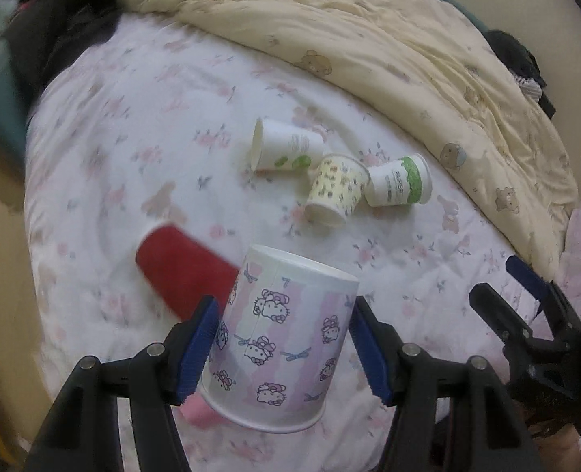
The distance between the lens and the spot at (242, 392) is 8 cm.
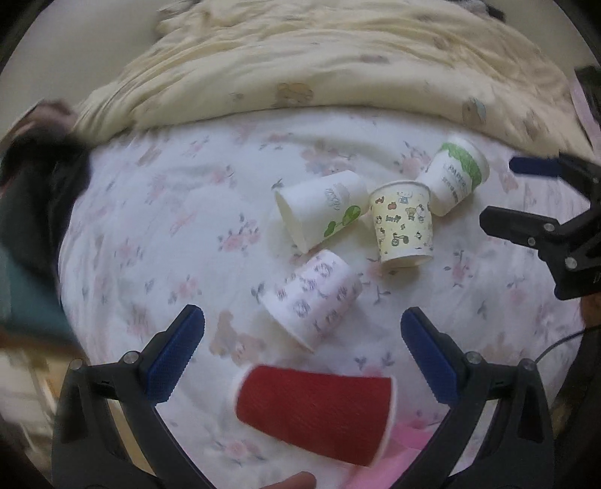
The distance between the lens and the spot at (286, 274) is 24 cm.
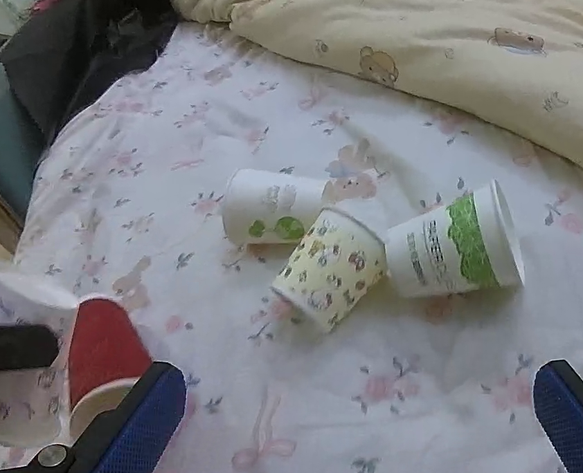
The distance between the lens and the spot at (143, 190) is 50 cm.
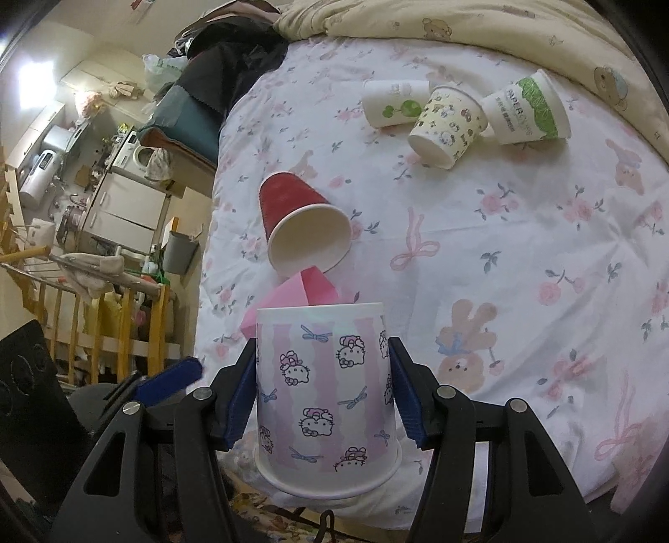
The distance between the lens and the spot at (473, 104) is 17 cm.
